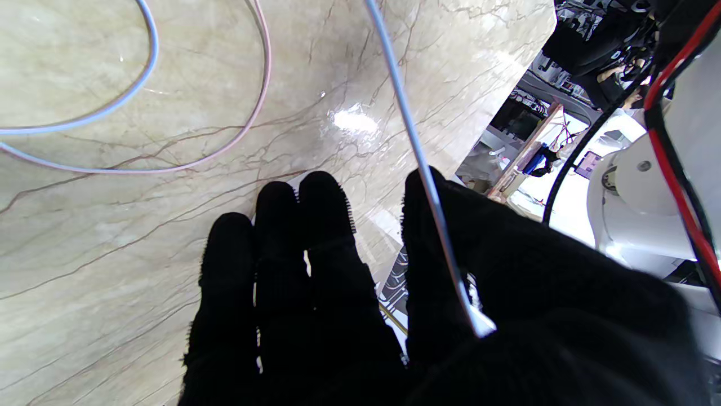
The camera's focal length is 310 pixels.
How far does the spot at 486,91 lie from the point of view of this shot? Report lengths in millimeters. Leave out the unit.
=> 556
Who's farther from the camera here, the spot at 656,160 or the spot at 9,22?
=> spot at 656,160
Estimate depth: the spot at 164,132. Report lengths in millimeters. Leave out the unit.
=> 178
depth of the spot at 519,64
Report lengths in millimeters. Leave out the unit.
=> 599
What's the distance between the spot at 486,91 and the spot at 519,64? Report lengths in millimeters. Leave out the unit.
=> 117
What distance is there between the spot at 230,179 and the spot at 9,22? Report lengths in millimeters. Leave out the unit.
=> 141
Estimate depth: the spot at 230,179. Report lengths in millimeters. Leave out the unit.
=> 239
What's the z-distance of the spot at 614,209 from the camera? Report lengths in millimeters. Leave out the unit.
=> 202
